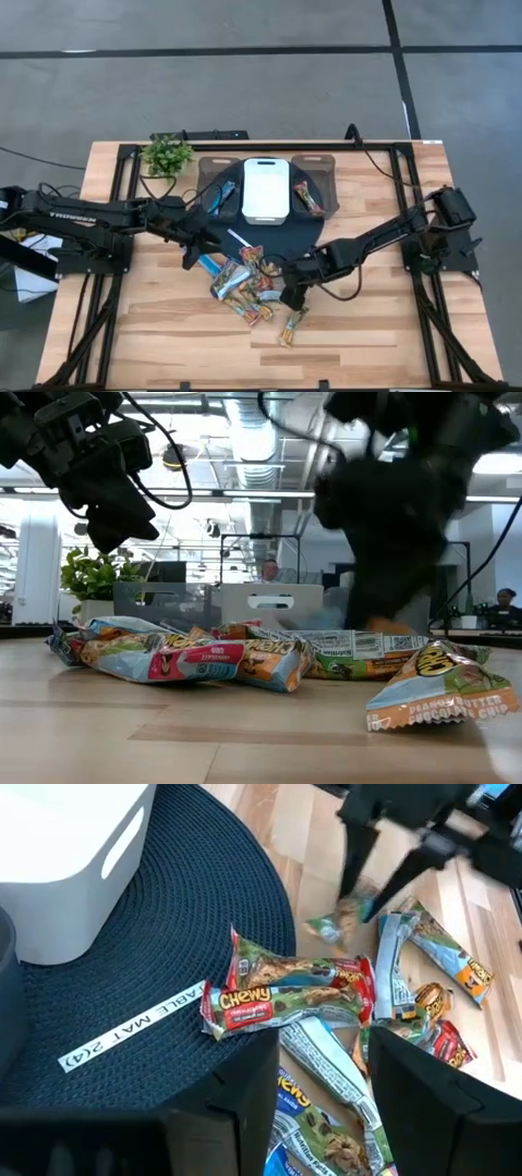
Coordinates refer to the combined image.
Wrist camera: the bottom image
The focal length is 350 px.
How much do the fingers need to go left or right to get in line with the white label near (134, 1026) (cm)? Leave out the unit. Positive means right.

-10.6

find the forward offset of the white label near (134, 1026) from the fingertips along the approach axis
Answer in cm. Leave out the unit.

9.4

